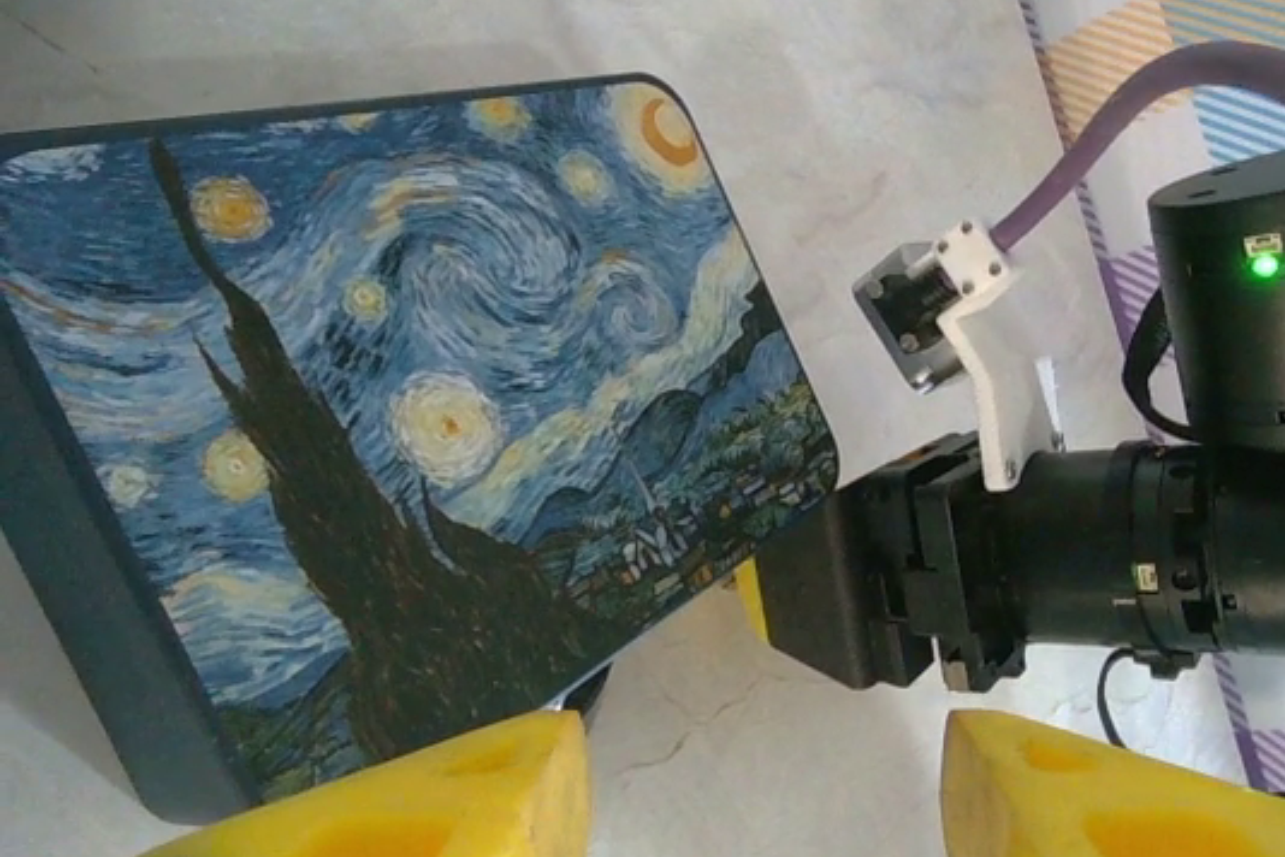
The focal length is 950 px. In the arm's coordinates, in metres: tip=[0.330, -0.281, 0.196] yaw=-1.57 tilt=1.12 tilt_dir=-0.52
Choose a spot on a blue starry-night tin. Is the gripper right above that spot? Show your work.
Blue starry-night tin: pixel (410, 379)
Going straight down, the gripper lands at: (331, 801)
Gap right in the image ≈ 0.000 m
Gap up in the image ≈ 0.077 m
Image right, in the arm's axes = (cos(yaw), sin(yaw)) = (cos(-1.57), sin(-1.57)) = (0.001, -1.000)
Image up, in the arm's axes = (-sin(yaw), cos(yaw)) = (1.000, 0.001)
Move = gap right * image right + gap up * image up = 0.000 * (0.001, -1.000) + 0.077 * (1.000, 0.001) = (0.077, 0.000) m
Goal = tip + move = (0.330, -0.281) + (0.077, 0.000) = (0.407, -0.281) m
Distance to move = sqrt(0.077^2 + 0.000^2) = 0.077 m
Lined up (within 0.02 m)? 0.077 >= 0.02, so no
